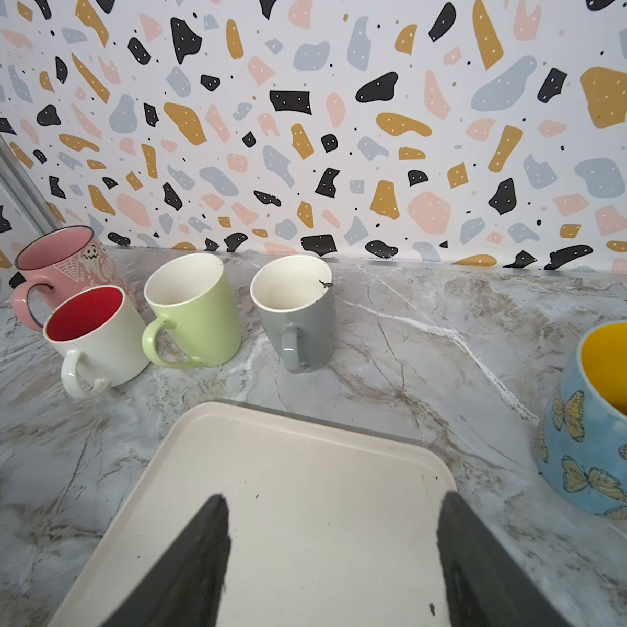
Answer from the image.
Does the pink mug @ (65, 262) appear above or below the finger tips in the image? The pink mug @ (65, 262) appears above the finger tips in the image.
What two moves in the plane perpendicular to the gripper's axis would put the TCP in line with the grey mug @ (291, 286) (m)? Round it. To line the gripper up with the grey mug @ (291, 286) in its own frame, it should move 0.05 m to the left and 0.06 m down.
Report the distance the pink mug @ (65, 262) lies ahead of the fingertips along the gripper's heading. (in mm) Only counting the approach direction, the pink mug @ (65, 262) is forward of the fingertip plane by 310 mm.
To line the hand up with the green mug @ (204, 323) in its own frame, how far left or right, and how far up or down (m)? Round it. The alignment correction needed for the green mug @ (204, 323) in the tool frame is 0.14 m to the left and 0.08 m down.
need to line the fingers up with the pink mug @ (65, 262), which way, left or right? Aligning the TCP with the pink mug @ (65, 262) requires a shift to the left.
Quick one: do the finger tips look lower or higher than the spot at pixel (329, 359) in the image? In the image, the finger tips appear lower than the spot at pixel (329, 359).
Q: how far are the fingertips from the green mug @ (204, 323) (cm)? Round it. Measured at the fingertips, my distance to the green mug @ (204, 323) is 30 cm.
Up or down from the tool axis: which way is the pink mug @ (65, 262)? To aim directly at the pink mug @ (65, 262), the end effector must shift, in its own frame, down.
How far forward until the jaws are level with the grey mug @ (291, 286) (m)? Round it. In the pointing direction, the distance still to close between the jaws and the grey mug @ (291, 286) is 0.29 m.
